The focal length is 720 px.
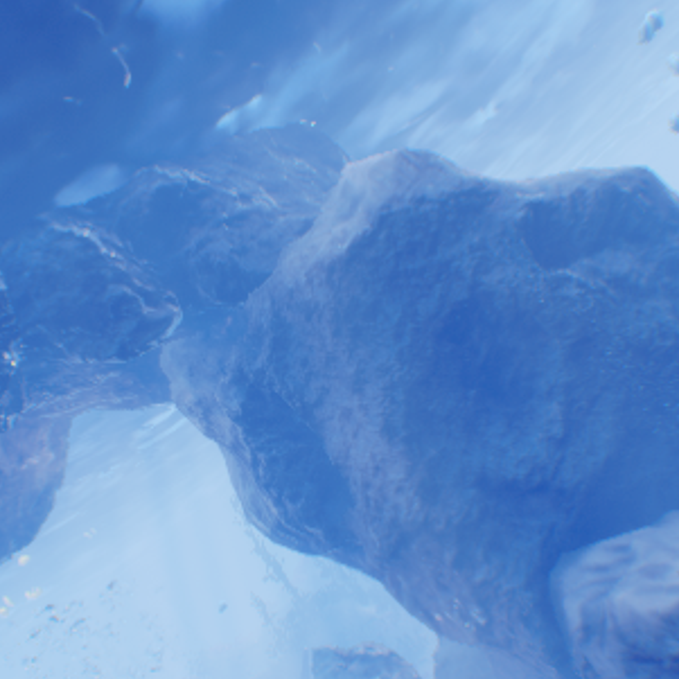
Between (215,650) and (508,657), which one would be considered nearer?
(508,657)

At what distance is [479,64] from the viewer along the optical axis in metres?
20.8

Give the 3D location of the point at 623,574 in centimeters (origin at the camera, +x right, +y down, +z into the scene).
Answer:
(370, 314, 979)

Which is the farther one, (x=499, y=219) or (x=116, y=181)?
(x=116, y=181)

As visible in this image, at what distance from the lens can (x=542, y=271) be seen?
11.0 meters

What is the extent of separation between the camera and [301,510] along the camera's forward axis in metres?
13.2

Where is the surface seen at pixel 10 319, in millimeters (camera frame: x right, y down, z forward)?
(-4947, -288, 10362)

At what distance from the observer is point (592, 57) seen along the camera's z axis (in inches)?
1126

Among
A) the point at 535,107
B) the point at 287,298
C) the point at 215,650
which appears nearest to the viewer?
the point at 287,298

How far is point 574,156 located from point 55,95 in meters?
39.8

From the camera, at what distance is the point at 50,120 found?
1016 cm

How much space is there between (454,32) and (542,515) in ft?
38.2

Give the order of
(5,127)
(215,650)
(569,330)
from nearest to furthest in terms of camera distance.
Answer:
(5,127) → (569,330) → (215,650)

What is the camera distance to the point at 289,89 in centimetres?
1439

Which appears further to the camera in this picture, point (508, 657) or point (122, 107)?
point (508, 657)

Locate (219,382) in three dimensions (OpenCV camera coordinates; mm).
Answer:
(-2246, 825, 13111)

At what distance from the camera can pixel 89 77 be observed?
33.0 ft

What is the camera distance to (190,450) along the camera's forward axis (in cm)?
3965

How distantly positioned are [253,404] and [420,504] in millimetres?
3573

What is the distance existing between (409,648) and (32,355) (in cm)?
2136

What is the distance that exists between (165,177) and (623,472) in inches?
351

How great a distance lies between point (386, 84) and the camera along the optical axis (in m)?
17.5

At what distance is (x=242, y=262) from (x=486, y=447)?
16.9 feet
